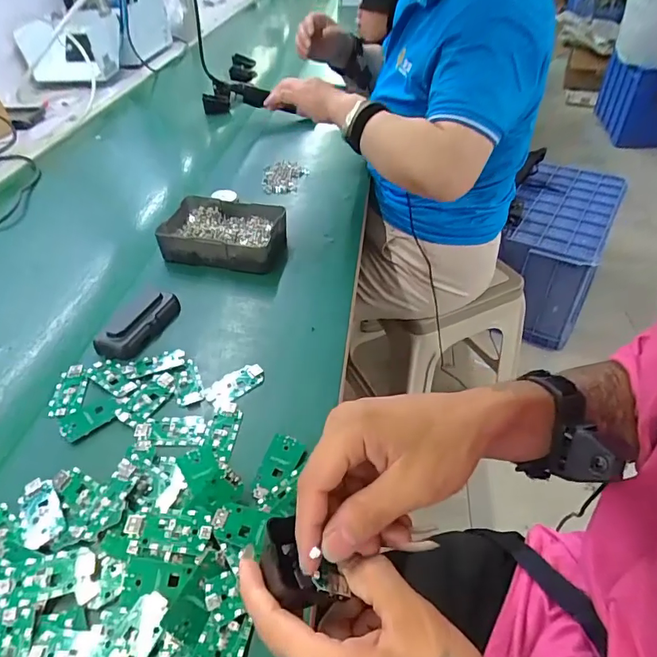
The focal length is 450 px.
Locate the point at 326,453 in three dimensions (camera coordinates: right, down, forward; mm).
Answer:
(-1, 66, 238)

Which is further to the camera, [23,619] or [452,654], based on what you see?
[23,619]

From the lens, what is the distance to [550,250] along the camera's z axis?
4.306ft

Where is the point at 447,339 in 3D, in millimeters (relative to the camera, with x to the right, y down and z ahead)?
(253, 24, 959)

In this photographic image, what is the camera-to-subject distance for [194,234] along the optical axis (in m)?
0.659

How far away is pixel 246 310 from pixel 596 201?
1412 mm

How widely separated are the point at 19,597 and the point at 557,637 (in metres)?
0.424

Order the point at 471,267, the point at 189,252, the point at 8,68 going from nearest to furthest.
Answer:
the point at 189,252 < the point at 471,267 < the point at 8,68

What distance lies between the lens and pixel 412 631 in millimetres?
210

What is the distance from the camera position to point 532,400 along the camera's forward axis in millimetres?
296

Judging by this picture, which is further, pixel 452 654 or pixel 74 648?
pixel 74 648

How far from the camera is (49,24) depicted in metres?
1.208

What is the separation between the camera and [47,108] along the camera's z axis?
3.886ft

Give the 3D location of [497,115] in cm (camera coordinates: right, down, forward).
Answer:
(22.2, -27.9, 59.1)

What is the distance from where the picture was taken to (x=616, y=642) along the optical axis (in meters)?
0.340

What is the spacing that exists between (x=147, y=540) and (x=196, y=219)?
47.5cm

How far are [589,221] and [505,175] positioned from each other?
85.5cm

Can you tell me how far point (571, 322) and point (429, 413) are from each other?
1.417m

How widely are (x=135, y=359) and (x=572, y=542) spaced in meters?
0.504

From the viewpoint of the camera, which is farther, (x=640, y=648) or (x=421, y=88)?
(x=421, y=88)

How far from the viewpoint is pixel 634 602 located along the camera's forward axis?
13.32 inches

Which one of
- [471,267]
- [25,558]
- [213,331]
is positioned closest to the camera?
[25,558]

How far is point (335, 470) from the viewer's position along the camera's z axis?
0.236 meters
